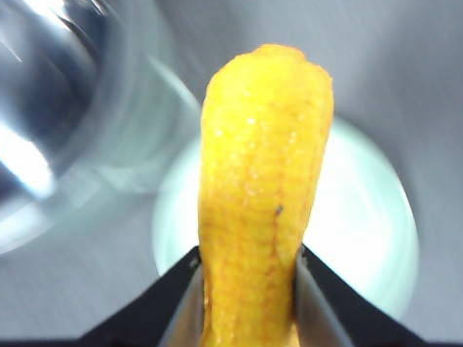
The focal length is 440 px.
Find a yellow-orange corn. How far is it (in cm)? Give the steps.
Pixel: (268, 102)
Endpoints: (199, 224), (304, 228)
Apparent size = √((304 - 199)² + (228 - 224)²) = 105 px
Physical size ≈ 2.8 cm
Depth = focal length × physical size / apparent size = 440 × 2.8 / 105 = 11.7 cm
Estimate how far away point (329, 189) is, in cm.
36.4
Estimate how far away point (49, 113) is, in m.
0.325
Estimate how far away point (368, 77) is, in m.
0.374
